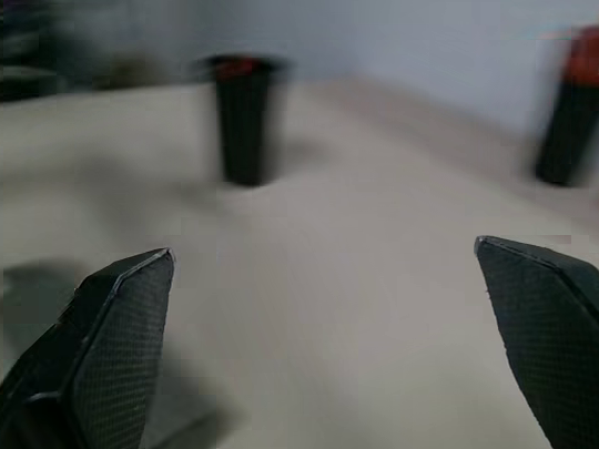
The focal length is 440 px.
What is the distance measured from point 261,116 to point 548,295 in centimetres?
35.6

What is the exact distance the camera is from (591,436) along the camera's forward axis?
2.54 inches

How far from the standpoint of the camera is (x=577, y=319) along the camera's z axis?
6.8 centimetres

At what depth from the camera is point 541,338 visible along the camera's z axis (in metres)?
0.076

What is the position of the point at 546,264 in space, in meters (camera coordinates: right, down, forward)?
(0.043, 0.007, 0.077)

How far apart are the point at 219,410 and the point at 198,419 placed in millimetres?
12

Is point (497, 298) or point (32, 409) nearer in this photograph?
point (32, 409)

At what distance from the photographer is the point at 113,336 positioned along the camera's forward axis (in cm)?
6.7

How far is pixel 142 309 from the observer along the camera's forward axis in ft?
0.260

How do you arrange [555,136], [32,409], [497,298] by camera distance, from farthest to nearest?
[555,136]
[497,298]
[32,409]

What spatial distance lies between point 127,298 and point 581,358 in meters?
0.072

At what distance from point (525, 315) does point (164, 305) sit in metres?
0.071

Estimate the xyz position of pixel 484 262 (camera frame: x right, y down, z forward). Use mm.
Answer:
(41, 8, 99)

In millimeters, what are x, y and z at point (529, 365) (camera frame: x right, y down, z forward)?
(42, 26, 80)

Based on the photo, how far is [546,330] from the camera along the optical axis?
75 millimetres

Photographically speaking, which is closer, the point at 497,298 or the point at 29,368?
the point at 29,368

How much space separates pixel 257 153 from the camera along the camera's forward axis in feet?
1.393

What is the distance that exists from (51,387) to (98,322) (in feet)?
0.038

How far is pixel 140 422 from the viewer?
75 mm

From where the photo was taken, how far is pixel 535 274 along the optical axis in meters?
0.079

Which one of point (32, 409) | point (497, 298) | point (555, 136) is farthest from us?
point (555, 136)
